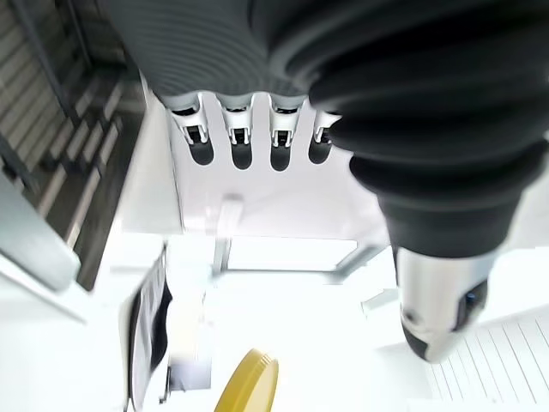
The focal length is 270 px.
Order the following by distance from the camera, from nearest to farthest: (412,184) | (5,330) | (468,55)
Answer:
(468,55) < (412,184) < (5,330)

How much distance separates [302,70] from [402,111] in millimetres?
24

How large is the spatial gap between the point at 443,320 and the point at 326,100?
9.1 centimetres

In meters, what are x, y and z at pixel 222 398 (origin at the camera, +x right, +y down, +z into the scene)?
(-0.060, 0.189, 0.284)

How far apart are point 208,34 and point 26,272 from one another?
16.1cm

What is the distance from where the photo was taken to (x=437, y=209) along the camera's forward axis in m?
0.064

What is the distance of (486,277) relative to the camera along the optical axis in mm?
81

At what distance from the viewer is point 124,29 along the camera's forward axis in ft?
0.225

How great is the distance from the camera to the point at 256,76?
0.256ft

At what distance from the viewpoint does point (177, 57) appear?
2.94 inches

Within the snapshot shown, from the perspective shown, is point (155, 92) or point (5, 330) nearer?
point (155, 92)

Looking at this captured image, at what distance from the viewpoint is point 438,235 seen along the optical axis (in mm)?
71

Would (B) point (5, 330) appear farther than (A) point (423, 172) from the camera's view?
Yes

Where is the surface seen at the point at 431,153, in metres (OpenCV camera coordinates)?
(0.031, -0.014, 0.054)

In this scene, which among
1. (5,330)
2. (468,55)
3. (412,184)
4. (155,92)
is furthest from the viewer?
(5,330)

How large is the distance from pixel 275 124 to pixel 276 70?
3.48 inches

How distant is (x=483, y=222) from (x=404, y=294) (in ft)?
0.152

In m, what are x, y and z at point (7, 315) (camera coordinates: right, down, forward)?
(-0.135, 0.047, 0.131)

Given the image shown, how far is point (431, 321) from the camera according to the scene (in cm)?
10.4

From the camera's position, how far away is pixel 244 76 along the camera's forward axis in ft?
0.258

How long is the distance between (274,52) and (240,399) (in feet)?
1.044

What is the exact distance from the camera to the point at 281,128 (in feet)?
0.508
